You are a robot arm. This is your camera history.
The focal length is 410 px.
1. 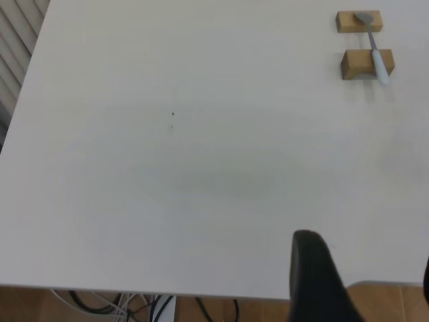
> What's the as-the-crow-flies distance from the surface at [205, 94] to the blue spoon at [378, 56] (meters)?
0.229 metres
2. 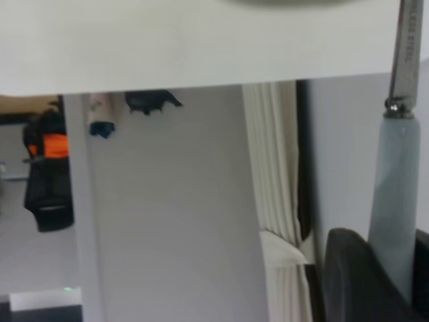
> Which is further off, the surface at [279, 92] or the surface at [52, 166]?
The surface at [52, 166]
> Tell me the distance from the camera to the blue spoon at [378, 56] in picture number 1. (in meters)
0.534 metres
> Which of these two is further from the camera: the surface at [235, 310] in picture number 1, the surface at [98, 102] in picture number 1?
The surface at [235, 310] in picture number 1
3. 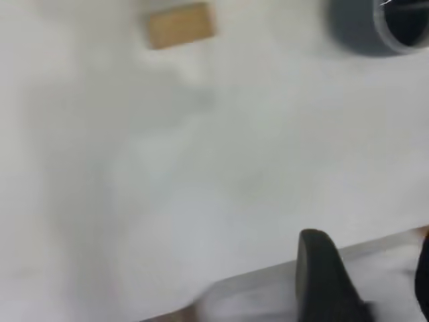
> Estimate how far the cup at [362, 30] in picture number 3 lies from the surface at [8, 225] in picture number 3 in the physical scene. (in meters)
0.414 metres
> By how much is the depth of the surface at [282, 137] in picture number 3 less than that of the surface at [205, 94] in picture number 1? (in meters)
0.107 metres
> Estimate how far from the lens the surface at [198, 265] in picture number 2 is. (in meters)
1.550 metres
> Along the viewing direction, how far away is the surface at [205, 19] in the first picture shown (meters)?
0.615 metres
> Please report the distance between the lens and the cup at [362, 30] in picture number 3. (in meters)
0.433 metres
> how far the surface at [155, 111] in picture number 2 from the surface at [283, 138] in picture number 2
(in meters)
0.548 metres
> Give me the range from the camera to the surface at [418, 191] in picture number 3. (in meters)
0.510 metres
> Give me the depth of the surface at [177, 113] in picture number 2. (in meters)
1.568 metres
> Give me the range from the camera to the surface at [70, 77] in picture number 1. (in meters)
0.575 metres
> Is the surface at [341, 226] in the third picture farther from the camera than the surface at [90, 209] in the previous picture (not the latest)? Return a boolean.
False
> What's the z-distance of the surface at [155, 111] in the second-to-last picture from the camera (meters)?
1.533 metres
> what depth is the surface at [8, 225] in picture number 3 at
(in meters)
0.417 metres
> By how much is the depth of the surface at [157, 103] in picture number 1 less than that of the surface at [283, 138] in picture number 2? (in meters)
0.660 metres
